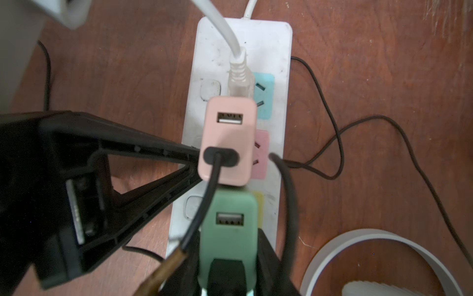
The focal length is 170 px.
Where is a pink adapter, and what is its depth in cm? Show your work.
Pixel: (230, 112)
Edge pixels: (222, 183), (235, 96)
Span in pixels = sqrt((235 - 222)^2 + (183 - 96)^2) = 88 px
Physical span ≈ 3.9 cm
Depth = focal length * physical span / span in pixels = 170 * 3.9 / 88 = 7.5 cm
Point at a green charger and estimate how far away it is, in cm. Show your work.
Pixel: (229, 230)
Edge pixels: (200, 237), (257, 240)
Span in pixels = sqrt((257 - 200)^2 + (240 - 237)^2) = 57 px
Physical span ≈ 2.5 cm
Depth = focal length * physical span / span in pixels = 170 * 2.5 / 57 = 7.5 cm
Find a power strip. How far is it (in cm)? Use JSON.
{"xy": [265, 37], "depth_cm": 13.1}
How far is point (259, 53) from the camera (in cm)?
13.0
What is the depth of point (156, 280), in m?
0.062
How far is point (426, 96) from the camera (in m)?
0.157
